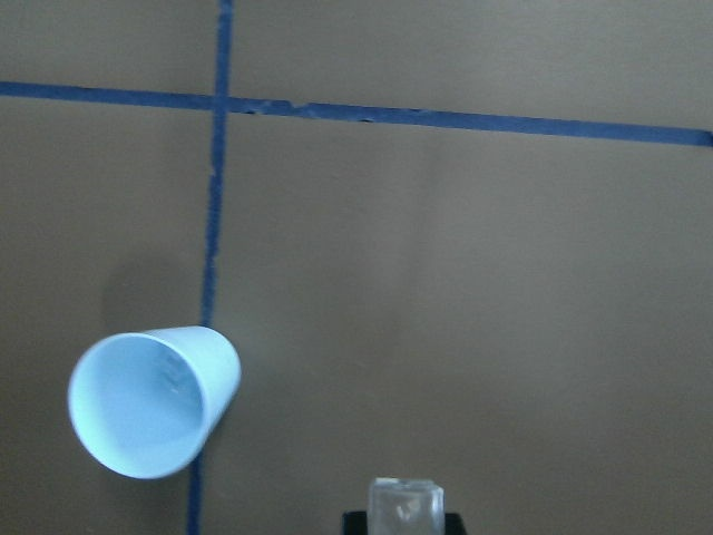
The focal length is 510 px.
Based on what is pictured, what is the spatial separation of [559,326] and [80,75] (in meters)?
0.360

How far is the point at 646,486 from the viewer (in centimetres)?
32.8

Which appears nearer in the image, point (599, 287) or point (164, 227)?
point (599, 287)

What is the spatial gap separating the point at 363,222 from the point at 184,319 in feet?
0.458

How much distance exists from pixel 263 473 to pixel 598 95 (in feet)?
1.078

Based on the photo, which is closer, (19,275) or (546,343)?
(546,343)

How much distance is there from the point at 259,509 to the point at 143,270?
0.183 metres

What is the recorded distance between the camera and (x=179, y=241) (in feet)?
1.146

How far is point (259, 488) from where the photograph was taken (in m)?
0.353

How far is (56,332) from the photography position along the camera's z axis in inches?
14.25

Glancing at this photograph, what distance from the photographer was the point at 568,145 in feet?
1.055

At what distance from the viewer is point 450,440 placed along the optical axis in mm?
339

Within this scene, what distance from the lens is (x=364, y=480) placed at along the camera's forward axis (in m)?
0.346

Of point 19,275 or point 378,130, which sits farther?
point 19,275

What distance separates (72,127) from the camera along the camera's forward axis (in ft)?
1.155

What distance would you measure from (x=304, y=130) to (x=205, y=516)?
27.3 cm

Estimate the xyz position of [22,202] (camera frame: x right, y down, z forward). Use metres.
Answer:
(-0.234, -0.044, 0.359)

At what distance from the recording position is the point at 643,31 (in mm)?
314

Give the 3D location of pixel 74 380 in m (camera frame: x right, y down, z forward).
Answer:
(-0.151, 0.061, 0.274)

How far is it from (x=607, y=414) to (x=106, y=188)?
363mm

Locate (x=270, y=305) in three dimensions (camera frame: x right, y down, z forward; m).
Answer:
(-0.059, 0.027, 0.346)
